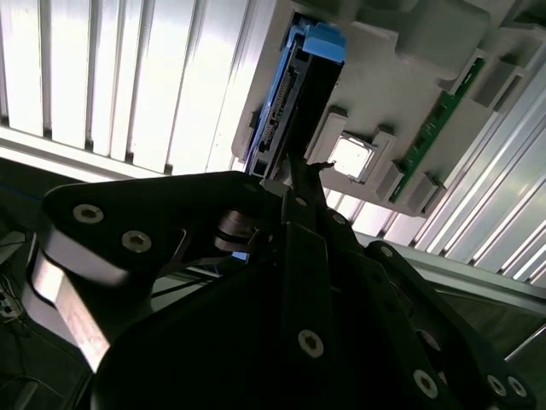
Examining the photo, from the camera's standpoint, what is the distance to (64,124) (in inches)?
12.57

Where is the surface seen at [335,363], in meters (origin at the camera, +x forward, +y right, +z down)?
(0.064, 0.012, 0.031)

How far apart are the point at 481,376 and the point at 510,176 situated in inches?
12.43

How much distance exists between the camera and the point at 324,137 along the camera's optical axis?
30.1cm

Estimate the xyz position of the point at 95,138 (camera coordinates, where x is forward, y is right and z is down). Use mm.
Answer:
(327, -172, -63)

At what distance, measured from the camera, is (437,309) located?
0.333 ft

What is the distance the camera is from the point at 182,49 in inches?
11.06

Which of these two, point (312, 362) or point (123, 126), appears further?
point (123, 126)

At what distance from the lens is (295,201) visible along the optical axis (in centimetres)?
12.1

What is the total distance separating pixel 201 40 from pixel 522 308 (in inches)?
19.14

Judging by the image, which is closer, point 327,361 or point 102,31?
point 327,361

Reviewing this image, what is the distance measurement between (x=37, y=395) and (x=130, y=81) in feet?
8.26

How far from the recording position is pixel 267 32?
0.27 meters

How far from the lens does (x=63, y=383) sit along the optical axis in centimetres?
197.0

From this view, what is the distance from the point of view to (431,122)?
288 millimetres

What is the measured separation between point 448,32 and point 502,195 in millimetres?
265

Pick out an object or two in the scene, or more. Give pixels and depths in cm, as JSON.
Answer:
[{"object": "disk", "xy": [290, 95], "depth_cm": 14.8}]

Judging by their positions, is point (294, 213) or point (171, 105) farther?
point (171, 105)
